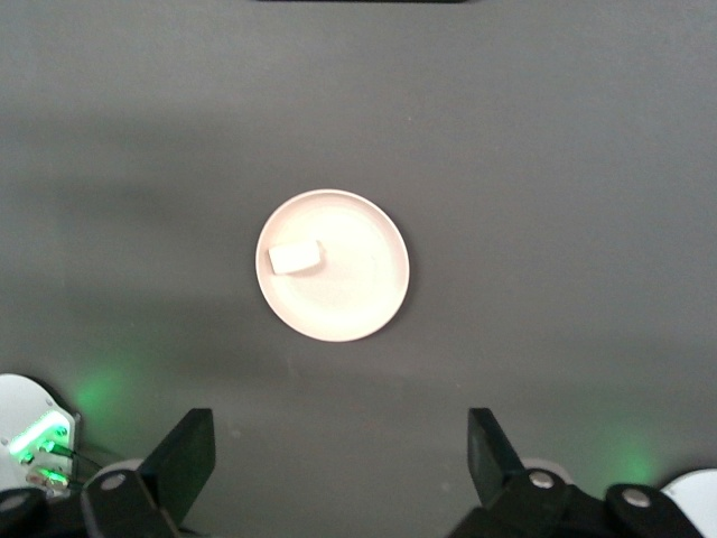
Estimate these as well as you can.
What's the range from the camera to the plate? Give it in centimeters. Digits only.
56.4
